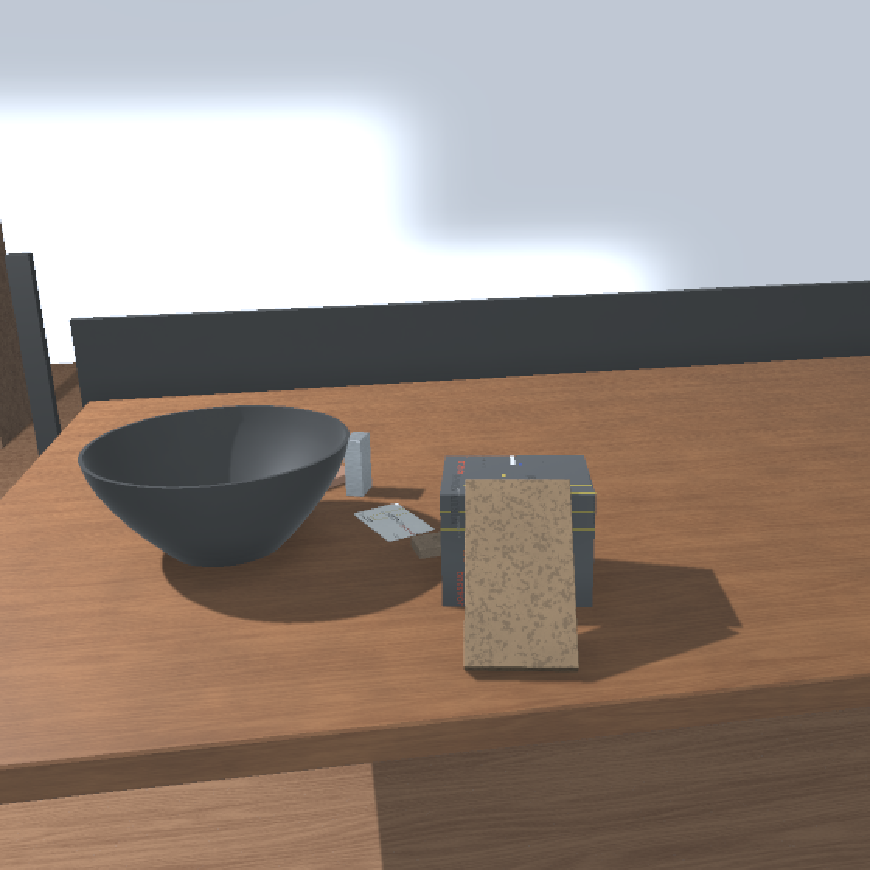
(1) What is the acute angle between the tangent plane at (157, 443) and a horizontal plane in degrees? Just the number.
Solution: 65
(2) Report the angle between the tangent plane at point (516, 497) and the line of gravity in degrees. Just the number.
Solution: 44
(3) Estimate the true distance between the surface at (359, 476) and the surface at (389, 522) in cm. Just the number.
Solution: 9
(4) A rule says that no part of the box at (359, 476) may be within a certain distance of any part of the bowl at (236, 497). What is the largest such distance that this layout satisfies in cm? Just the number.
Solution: 4
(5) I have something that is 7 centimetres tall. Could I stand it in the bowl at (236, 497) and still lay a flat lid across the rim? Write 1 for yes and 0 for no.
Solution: 1
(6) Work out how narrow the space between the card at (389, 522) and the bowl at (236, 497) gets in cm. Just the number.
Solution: 6
